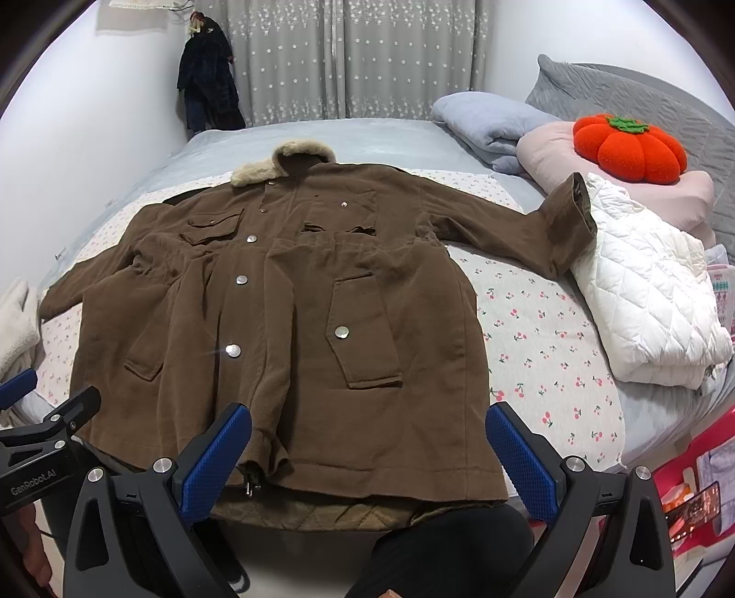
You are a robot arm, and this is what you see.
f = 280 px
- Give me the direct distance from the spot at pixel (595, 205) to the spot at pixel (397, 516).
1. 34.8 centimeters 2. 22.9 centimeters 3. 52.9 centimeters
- 3.
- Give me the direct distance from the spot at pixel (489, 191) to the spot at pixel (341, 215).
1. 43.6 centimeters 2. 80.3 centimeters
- 1.
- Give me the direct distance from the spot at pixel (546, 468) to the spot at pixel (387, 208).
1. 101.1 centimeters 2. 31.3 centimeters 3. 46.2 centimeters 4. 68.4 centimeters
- 3.
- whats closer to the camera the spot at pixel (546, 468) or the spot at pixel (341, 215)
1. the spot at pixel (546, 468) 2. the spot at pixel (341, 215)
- 1.
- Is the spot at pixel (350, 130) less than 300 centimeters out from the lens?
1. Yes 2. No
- 1.
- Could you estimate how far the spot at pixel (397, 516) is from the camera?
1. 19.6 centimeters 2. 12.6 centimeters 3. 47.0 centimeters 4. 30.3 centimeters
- 1.
